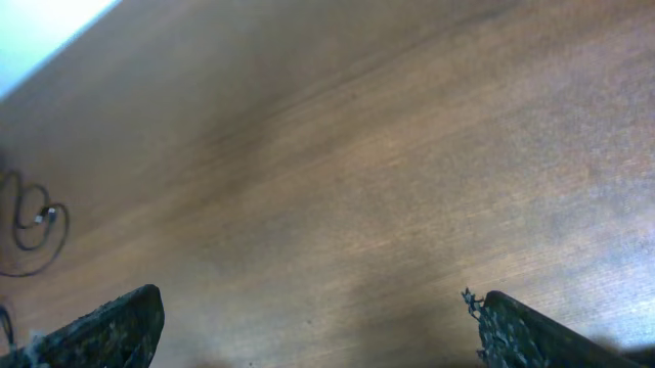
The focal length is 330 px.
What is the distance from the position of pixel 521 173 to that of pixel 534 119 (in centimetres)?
5.2

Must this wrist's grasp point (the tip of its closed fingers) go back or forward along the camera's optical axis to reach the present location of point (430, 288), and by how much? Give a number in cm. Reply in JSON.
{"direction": "forward", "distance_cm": 21.9}

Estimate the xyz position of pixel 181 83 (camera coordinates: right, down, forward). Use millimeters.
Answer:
(-223, -156, 515)

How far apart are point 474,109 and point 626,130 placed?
4.68 inches

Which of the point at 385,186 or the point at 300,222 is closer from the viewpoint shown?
the point at 385,186

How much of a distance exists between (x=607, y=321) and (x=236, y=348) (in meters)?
0.362

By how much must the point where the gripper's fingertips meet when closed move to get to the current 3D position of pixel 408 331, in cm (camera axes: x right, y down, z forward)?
(8.0, 10.7, 22.1)

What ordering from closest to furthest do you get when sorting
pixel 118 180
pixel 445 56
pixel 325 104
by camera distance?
pixel 445 56 < pixel 325 104 < pixel 118 180

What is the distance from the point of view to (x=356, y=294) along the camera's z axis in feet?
1.125

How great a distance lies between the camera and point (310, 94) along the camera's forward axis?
40.9cm

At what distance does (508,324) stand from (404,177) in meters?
0.267

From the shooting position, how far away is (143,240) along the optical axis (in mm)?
491

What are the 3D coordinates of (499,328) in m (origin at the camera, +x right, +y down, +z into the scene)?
(0.045, 0.038, 0.085)

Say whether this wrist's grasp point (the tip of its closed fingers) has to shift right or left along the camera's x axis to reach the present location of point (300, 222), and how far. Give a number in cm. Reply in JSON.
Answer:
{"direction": "left", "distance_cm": 2.8}

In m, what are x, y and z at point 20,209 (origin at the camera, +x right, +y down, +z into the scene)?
(-0.605, 0.052, 0.656)

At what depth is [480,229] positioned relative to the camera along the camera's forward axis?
30.5cm

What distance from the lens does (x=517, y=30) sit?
32.1cm

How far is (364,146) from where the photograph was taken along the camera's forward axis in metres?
0.367

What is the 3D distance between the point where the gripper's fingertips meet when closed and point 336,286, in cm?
27.0

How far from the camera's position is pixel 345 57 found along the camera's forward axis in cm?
39.7

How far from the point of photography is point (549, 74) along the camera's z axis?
0.302 meters

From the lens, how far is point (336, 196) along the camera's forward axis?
372 mm

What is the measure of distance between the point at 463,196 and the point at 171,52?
498mm

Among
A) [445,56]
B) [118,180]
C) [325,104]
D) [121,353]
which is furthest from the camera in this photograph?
[118,180]

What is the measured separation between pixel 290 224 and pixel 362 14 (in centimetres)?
26.5

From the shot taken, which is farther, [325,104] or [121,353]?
[325,104]

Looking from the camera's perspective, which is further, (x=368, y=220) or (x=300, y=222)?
(x=300, y=222)
